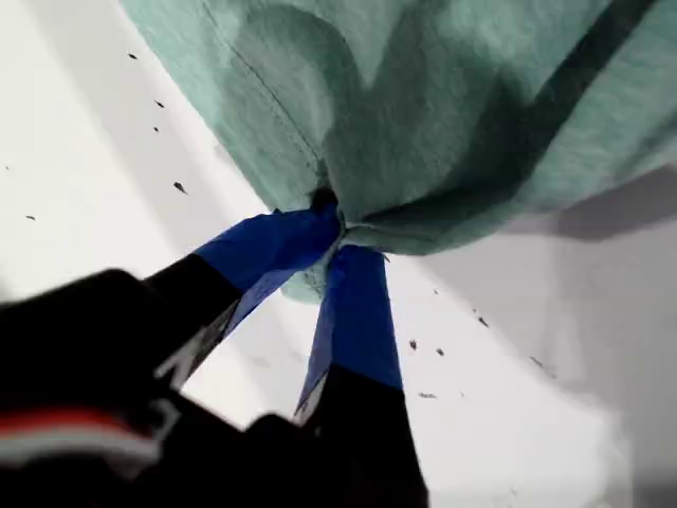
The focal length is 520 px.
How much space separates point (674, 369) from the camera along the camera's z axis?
0.14m
